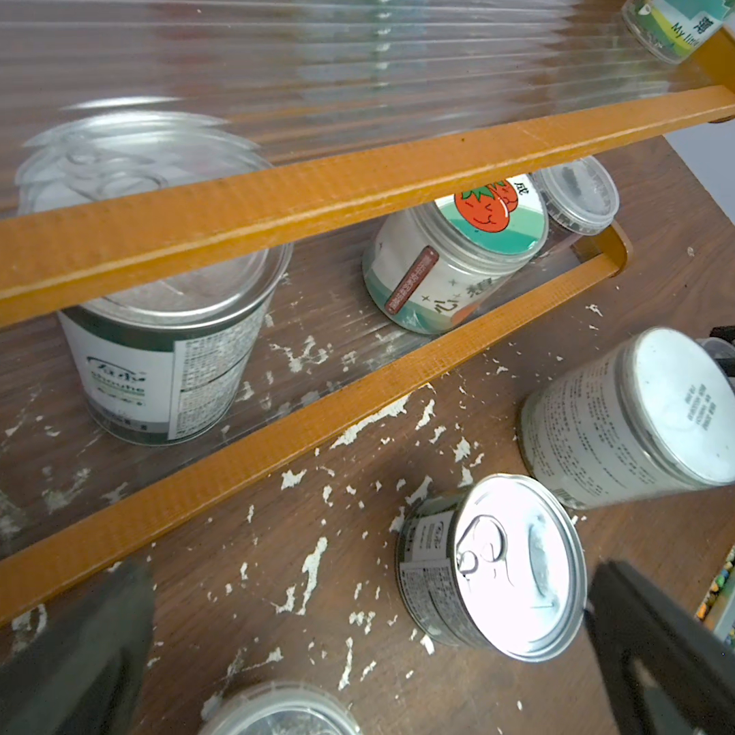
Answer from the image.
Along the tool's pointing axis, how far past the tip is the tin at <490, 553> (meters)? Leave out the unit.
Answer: 0.083
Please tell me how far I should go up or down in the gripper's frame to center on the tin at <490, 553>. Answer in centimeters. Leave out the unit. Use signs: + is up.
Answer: -9.7
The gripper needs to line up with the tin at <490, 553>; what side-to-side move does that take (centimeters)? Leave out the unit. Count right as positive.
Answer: 5.8
